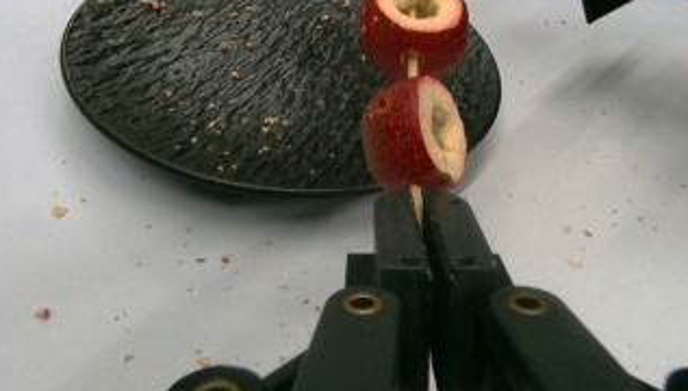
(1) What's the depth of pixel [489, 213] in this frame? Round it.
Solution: Roughly 21 cm.
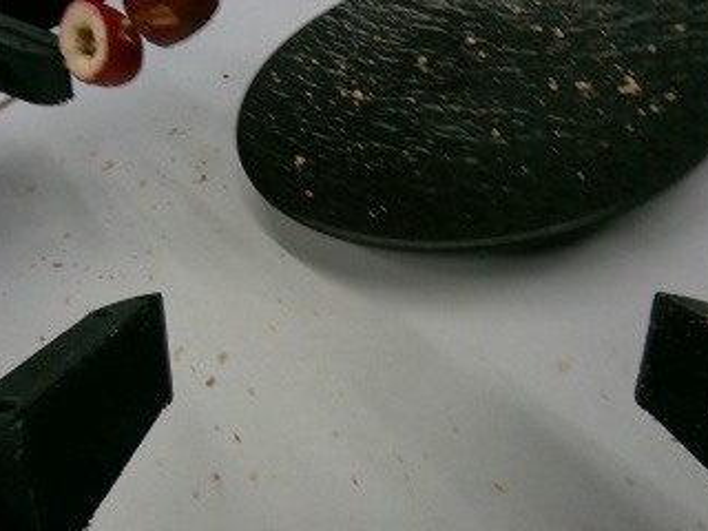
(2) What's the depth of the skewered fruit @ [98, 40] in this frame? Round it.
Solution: Roughly 17 cm.
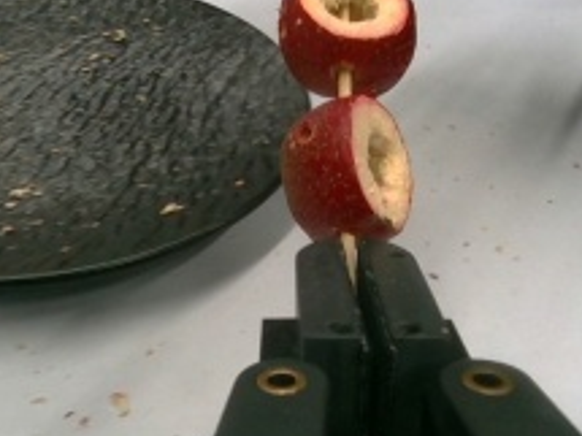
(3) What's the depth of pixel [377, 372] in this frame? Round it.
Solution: Roughly 8 cm.
